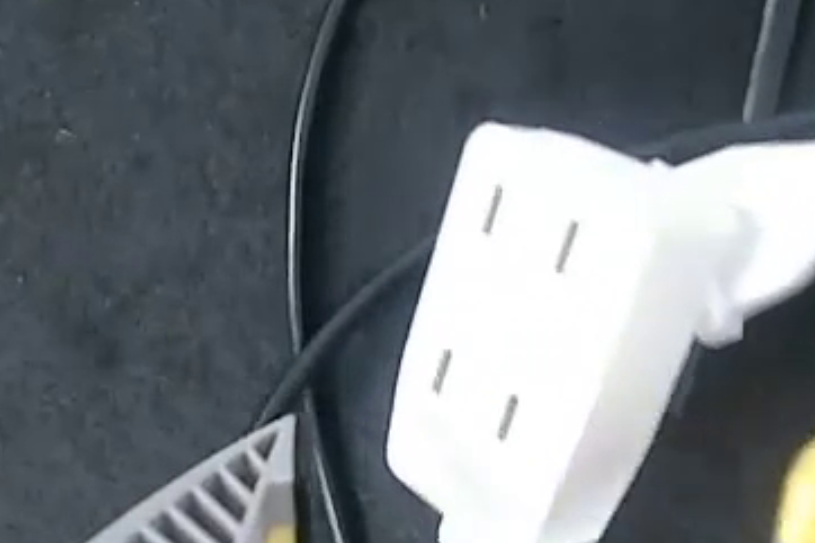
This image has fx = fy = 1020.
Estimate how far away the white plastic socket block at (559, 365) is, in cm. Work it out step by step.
True span ≈ 3.0 cm
Endpoints: (415, 321), (669, 400)
Span in pixels = √((669 − 415)² + (400 − 321)²) = 266 px
Depth = focal length × true span / span in pixels = 1020 × 3.0 / 266 = 11.5 cm
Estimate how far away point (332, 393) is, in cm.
15.6
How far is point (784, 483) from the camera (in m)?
0.14
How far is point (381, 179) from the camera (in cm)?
15.4
